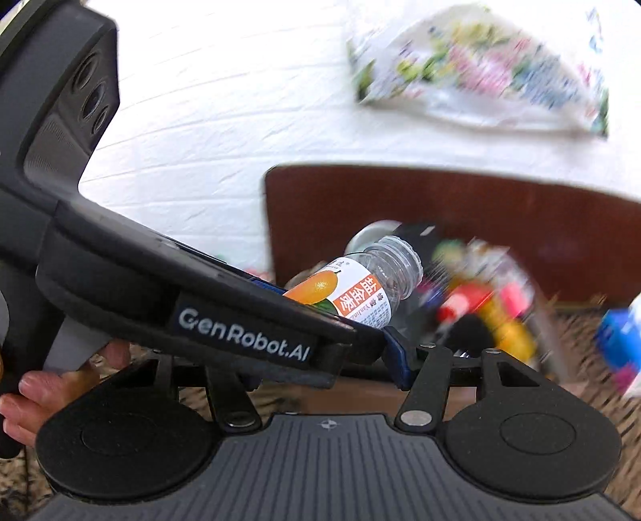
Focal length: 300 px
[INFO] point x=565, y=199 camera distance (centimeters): 36.7
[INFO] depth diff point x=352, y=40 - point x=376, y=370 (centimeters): 13.4
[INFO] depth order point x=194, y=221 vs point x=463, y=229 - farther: point x=194, y=221
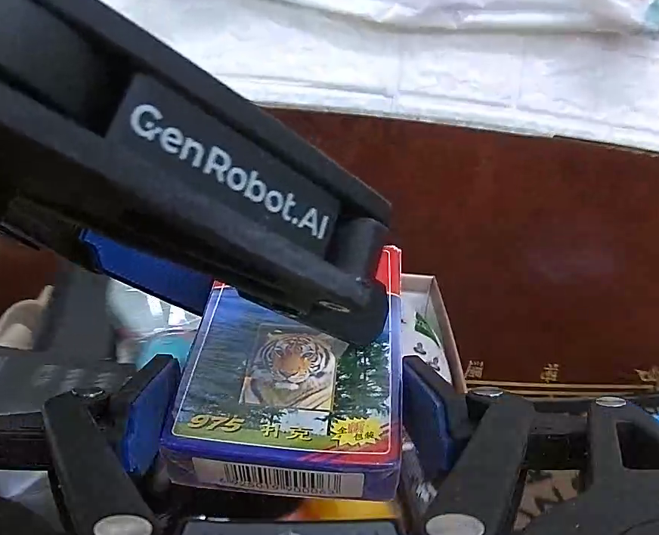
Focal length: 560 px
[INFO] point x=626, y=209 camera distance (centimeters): 41.4
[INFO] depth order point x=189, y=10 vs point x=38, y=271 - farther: point x=38, y=271
